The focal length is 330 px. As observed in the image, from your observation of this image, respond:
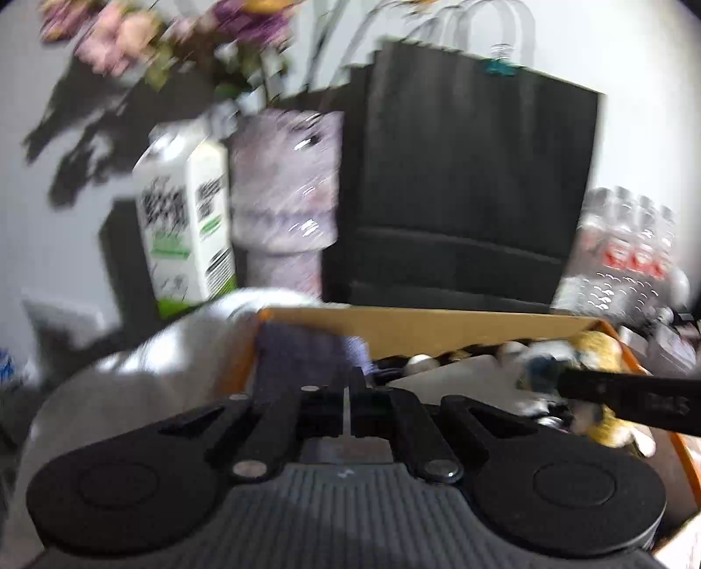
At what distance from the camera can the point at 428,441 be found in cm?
6.8

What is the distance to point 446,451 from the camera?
0.06 m

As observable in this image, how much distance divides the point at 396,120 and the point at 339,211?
0.11m

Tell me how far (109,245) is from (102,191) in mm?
104

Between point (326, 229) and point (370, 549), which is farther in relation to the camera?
point (326, 229)

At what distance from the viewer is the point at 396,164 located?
0.29 metres

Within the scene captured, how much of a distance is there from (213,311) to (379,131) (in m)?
0.22

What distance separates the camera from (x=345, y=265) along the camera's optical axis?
349 mm

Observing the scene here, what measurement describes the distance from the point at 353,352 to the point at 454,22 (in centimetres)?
39.4

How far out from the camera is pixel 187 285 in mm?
304

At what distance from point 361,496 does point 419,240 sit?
29.5 centimetres

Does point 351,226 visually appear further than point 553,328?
Yes

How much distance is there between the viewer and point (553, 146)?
256mm

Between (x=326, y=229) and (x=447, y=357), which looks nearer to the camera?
(x=447, y=357)

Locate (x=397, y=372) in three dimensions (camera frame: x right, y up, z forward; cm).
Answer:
(3.7, -5.9, 23.5)

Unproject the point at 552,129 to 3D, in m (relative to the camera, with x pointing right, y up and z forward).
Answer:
(0.204, 0.162, 0.249)

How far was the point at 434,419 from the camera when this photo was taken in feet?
0.28

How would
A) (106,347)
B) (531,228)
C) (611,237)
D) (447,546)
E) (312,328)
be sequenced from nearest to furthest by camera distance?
(447,546), (312,328), (531,228), (611,237), (106,347)

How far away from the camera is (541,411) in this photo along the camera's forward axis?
18.1 centimetres

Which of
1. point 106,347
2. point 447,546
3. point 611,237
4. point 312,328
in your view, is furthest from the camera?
point 106,347

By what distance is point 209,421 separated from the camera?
0.08 meters

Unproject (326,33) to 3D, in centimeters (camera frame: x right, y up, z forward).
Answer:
(-2.5, 30.6, 29.7)

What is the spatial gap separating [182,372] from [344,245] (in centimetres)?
20.9
